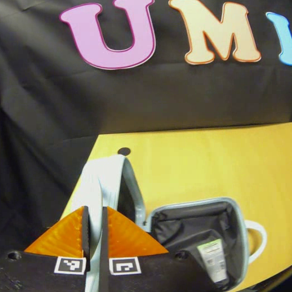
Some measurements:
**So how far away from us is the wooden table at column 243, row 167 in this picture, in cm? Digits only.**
56.5

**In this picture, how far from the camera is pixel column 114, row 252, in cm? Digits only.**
7.9

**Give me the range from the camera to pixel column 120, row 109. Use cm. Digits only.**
70.0

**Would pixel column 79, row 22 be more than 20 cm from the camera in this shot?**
Yes

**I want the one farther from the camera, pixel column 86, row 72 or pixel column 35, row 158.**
pixel column 35, row 158

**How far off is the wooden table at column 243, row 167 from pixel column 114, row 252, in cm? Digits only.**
60.9

